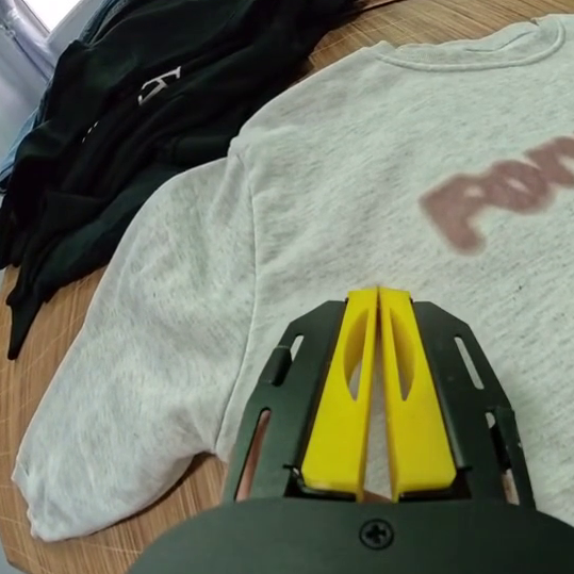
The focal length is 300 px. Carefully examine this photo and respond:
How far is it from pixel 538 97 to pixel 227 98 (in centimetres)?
39.6

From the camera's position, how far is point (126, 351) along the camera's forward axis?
318 millimetres

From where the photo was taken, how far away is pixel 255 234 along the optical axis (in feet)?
0.926

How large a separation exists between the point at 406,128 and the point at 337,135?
7.6 cm

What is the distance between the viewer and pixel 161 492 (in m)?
0.222

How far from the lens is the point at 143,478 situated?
22.0 centimetres

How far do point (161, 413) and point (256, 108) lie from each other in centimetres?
39.6

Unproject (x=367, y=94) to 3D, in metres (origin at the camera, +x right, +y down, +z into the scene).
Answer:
(0.082, -0.232, 0.311)

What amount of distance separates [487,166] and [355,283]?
0.503ft

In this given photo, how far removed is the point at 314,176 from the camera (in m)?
0.292

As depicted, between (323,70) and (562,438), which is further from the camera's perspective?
(323,70)

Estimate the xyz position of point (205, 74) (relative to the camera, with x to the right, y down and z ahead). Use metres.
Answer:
(-0.143, -0.312, 0.393)

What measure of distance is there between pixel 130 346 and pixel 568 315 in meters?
0.399

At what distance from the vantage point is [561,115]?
184mm

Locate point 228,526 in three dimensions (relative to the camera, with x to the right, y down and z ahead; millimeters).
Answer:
(-15, 46, 49)

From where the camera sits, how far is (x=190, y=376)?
0.248 m

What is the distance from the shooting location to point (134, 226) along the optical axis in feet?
1.152

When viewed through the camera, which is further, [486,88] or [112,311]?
[112,311]

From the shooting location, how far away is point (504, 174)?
19.3 centimetres

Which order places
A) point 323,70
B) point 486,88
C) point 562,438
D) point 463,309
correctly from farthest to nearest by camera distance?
1. point 323,70
2. point 486,88
3. point 463,309
4. point 562,438

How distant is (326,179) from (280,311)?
0.137m

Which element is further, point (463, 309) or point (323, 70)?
point (323, 70)

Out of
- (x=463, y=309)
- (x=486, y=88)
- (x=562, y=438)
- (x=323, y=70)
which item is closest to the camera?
(x=562, y=438)
